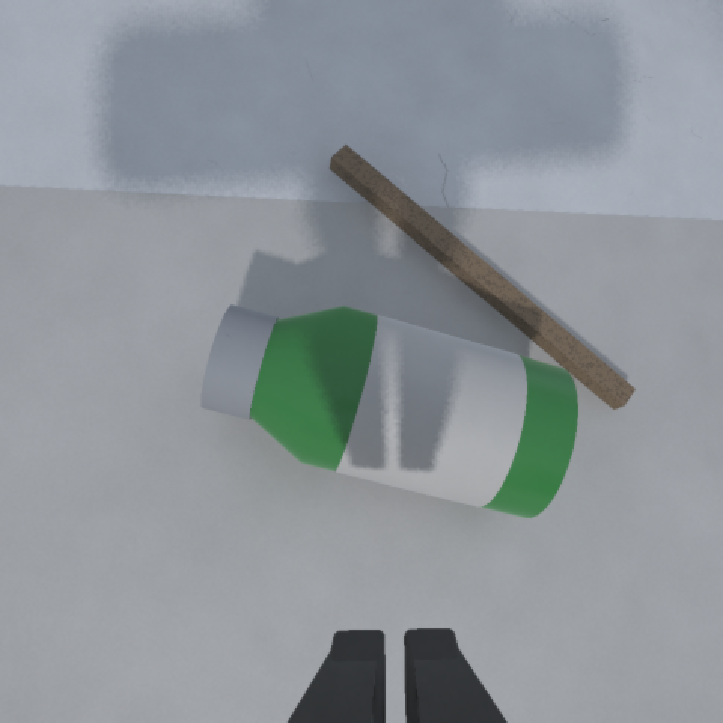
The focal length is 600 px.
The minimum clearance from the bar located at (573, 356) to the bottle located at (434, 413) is 0.021 m.
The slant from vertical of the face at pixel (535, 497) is 33°.
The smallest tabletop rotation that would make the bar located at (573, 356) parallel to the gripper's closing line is 40°.
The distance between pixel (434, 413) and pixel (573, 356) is 0.079 m.
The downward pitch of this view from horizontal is 71°.
